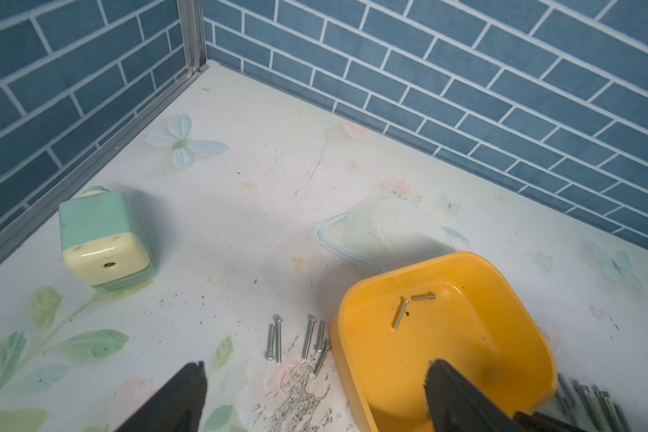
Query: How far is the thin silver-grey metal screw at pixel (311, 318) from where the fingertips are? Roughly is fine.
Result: The thin silver-grey metal screw at pixel (311, 318) is 22 cm away.
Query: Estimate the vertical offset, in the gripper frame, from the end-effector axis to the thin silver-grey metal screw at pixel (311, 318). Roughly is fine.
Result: The gripper's vertical error to the thin silver-grey metal screw at pixel (311, 318), expressed in its own frame, is 15 cm down.
